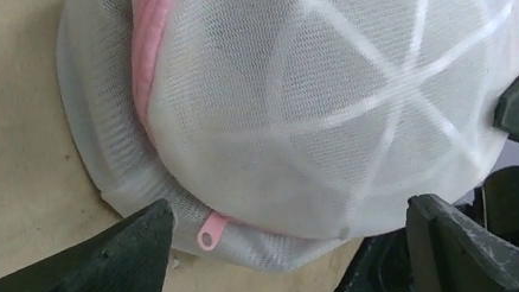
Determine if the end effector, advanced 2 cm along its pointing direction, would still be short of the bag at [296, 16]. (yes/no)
yes
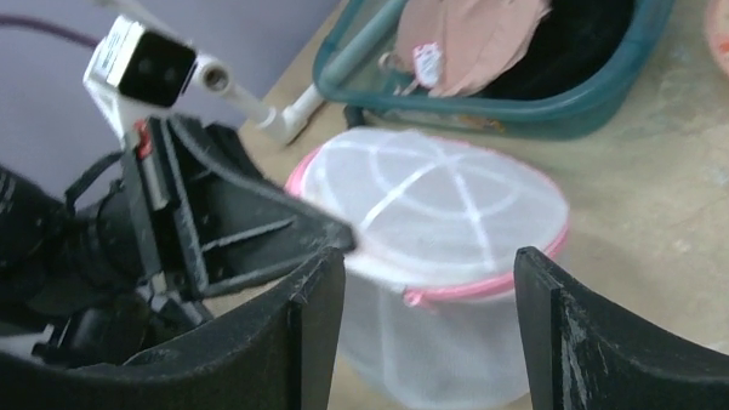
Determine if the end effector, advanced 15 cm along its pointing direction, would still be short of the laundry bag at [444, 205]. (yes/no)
no
